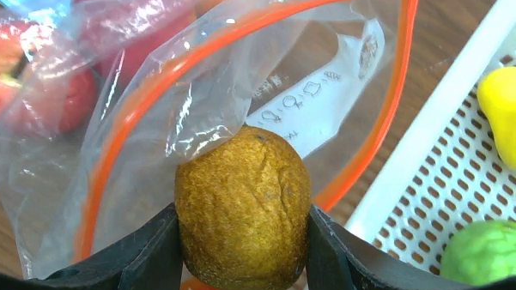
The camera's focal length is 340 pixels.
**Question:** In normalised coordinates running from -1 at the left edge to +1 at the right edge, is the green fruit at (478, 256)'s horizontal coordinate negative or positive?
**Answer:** positive

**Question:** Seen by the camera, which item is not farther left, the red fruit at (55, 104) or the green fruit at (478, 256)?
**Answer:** the green fruit

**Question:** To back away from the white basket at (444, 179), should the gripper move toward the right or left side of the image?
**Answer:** left

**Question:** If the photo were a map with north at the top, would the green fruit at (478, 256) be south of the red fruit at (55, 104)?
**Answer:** yes

